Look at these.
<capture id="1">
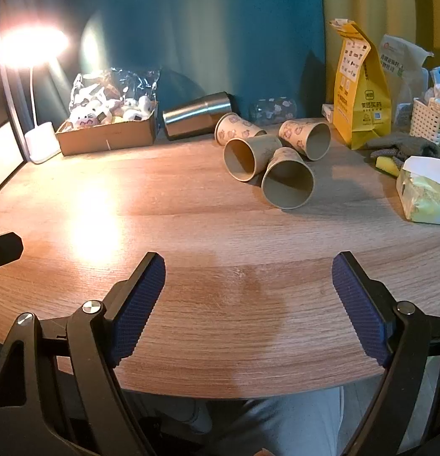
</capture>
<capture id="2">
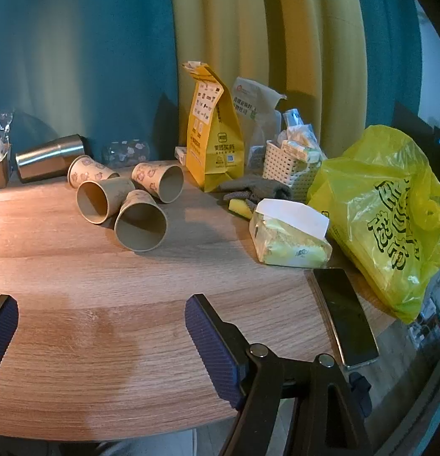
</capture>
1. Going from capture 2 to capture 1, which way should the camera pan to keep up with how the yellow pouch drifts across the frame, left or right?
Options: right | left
right
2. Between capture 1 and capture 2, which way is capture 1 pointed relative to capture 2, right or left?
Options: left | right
left
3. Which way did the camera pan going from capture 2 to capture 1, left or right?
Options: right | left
left
